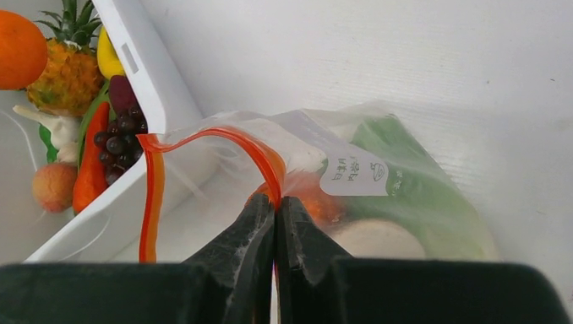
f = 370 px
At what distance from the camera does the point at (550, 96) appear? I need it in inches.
About 12.8 inches.
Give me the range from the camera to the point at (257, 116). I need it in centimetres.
About 43.5 centimetres.
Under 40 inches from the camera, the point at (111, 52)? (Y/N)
Y.
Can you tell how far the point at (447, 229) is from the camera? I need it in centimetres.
About 33.4 centimetres.
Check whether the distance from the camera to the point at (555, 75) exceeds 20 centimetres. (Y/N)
Y.
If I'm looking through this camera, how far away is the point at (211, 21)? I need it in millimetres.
About 496 millimetres.
